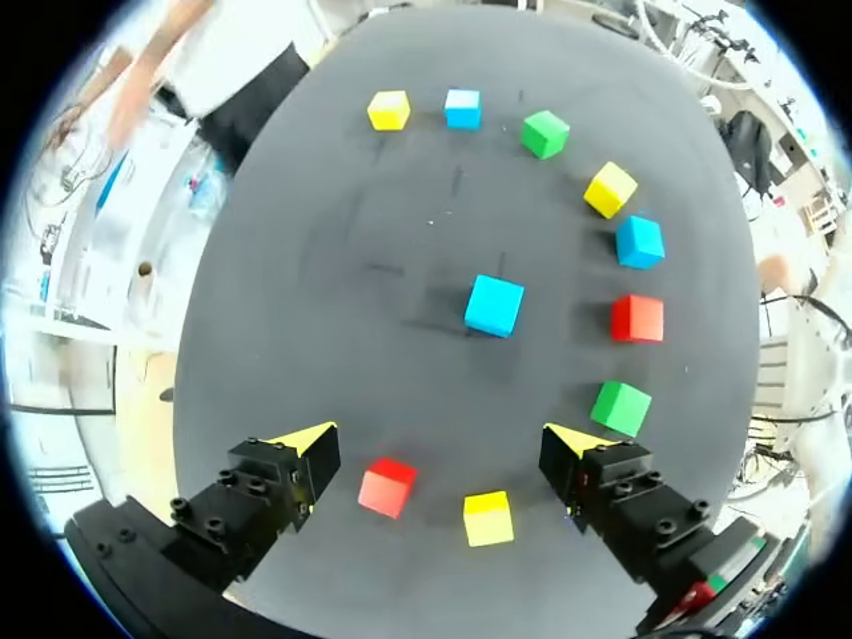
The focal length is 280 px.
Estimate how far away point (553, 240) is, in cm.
19.9
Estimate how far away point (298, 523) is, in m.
0.06
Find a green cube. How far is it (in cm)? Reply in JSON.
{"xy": [622, 405], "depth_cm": 14.8}
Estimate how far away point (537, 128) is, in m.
0.18
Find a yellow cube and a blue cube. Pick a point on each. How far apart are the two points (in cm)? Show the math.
Yellow cube: at (610, 189), depth ≈ 16.7 cm
Blue cube: at (495, 298), depth ≈ 16.9 cm
Difference in the image plane ≈ 13.1 cm
Depth difference = 16.9 - 16.7 = 0.2 cm
Distance = √(difference in the image plane² + depth difference²) = √(13.1² + 0.2²) = 13.1 cm
